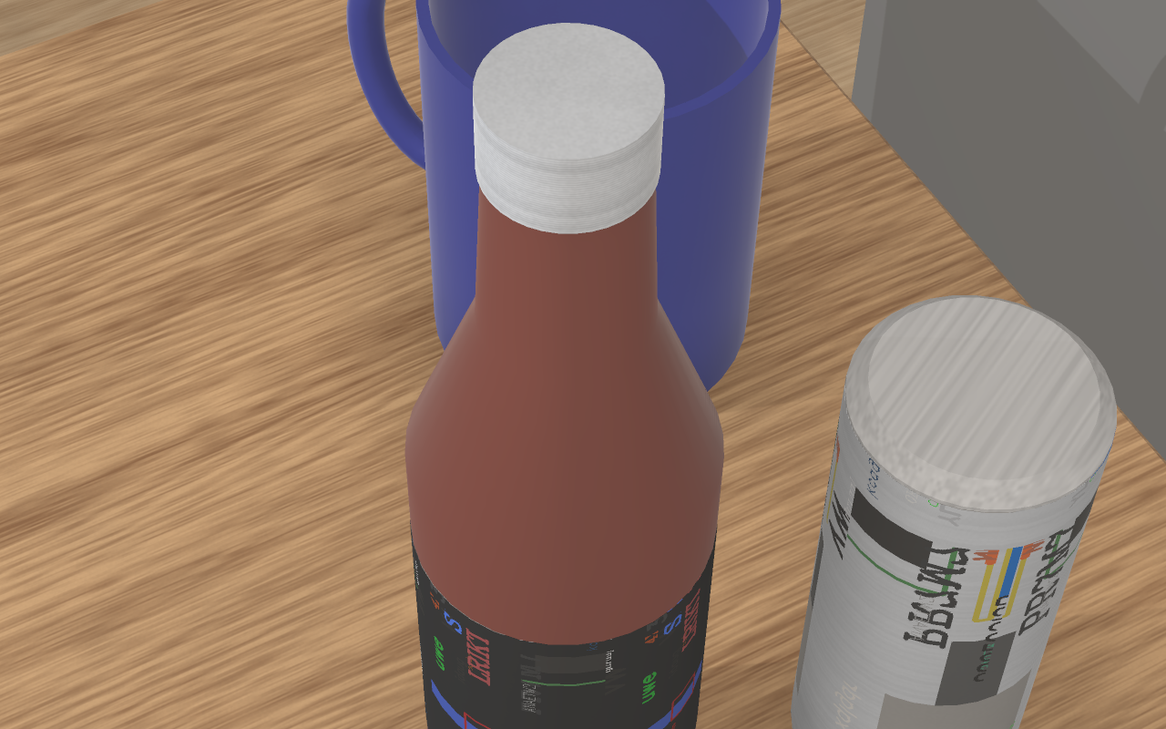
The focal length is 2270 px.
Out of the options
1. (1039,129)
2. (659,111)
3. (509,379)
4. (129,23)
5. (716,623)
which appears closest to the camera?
(659,111)

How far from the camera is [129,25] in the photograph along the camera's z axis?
2.279 ft

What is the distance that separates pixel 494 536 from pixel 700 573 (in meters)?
0.049

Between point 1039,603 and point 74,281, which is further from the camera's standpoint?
point 74,281

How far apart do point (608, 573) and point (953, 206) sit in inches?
20.52

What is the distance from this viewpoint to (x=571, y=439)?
393mm

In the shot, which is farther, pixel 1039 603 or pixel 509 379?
pixel 1039 603

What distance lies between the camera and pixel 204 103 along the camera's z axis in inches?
26.55

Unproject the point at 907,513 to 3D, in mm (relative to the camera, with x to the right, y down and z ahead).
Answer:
(63, 29, 438)

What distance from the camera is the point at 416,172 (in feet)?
2.159

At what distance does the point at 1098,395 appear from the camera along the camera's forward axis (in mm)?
441

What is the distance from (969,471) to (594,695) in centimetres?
8.5

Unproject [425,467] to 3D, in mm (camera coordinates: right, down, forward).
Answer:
(-29, 19, 415)

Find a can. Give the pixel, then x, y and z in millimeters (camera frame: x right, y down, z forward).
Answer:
(950, 517), at (70, 29, 433)

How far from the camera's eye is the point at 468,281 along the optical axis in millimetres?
575

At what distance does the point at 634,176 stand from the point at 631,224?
12 millimetres

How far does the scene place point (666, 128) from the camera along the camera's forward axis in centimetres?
51.6

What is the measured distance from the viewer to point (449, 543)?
41.5 centimetres
